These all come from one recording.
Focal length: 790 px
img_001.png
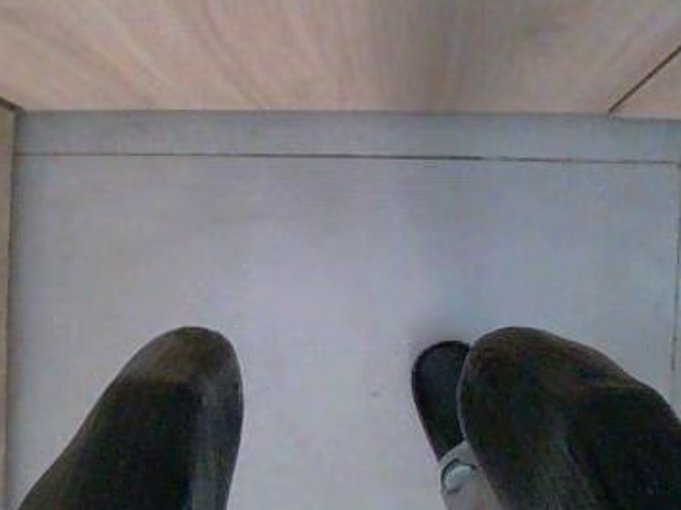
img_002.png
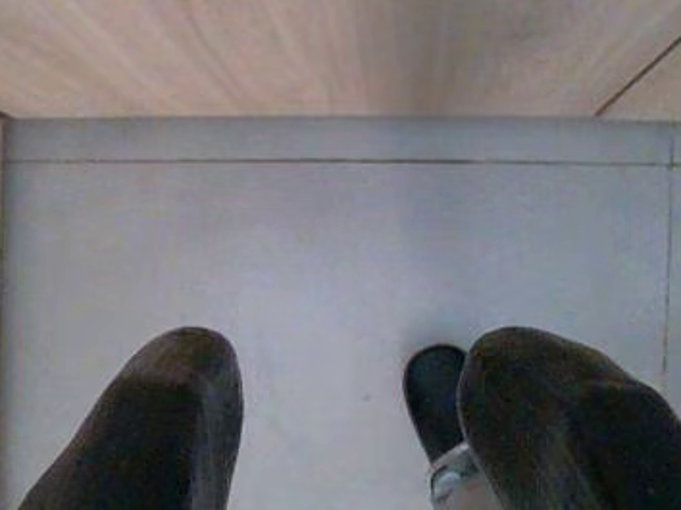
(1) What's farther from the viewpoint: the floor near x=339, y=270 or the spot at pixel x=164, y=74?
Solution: the floor near x=339, y=270
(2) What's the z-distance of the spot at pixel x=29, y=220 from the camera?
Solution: about 700 mm
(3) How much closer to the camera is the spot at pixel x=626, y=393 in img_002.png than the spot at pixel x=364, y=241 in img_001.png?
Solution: 611 mm
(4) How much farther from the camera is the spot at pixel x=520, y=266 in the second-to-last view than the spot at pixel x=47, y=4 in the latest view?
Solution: 269 mm
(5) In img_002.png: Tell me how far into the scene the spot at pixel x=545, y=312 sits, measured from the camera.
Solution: about 680 mm
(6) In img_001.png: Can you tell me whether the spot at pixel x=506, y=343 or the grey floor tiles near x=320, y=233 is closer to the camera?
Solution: the spot at pixel x=506, y=343
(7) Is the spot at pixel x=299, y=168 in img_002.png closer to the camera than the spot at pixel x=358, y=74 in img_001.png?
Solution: no
